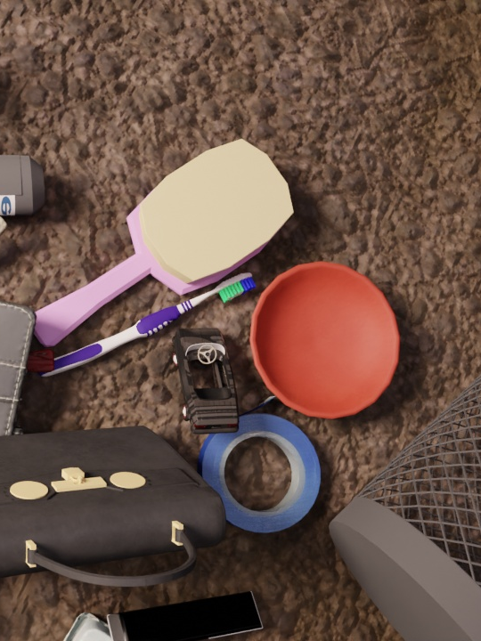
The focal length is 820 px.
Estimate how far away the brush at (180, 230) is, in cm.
63.0
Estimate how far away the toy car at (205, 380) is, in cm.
61.1
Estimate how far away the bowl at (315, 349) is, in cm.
64.6
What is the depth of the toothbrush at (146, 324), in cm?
63.4
